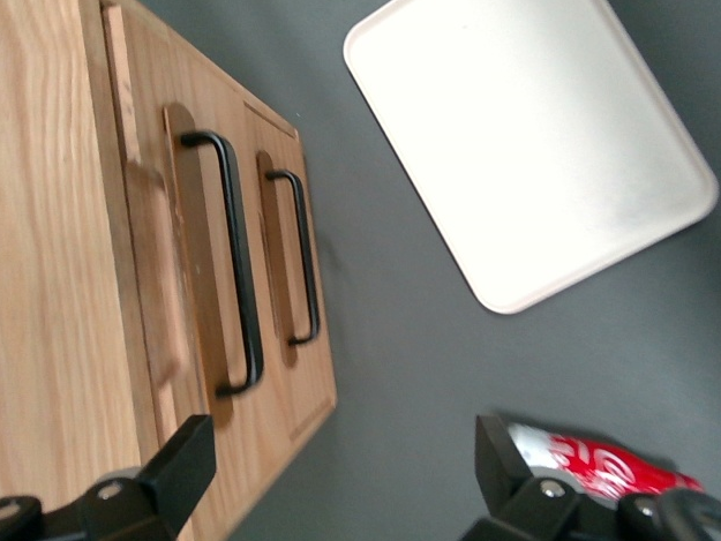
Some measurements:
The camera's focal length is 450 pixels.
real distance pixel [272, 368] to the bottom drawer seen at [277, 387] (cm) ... 1.9
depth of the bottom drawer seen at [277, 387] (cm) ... 37.7
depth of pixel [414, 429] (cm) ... 53.2
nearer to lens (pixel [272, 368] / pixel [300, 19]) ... pixel [272, 368]
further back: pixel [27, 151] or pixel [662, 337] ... pixel [662, 337]
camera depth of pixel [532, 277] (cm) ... 49.9
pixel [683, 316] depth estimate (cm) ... 46.7
